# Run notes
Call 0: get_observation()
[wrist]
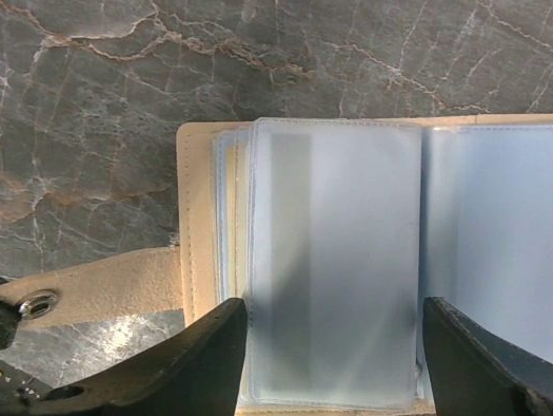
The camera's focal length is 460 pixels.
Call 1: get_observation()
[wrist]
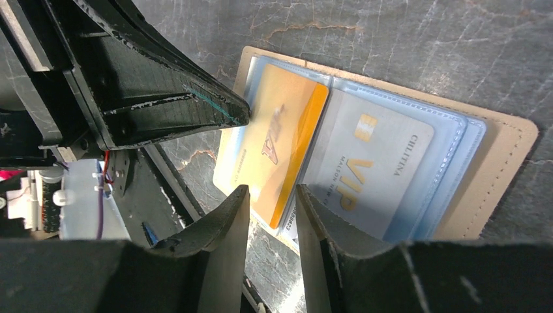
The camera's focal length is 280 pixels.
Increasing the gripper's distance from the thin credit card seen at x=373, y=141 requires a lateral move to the left.
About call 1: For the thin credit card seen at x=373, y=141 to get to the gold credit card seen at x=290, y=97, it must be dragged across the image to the left.
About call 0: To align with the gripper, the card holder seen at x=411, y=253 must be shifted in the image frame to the left.
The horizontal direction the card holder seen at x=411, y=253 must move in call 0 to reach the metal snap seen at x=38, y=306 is left.
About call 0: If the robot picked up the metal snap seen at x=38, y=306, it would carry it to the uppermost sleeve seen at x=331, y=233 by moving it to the right in the frame.
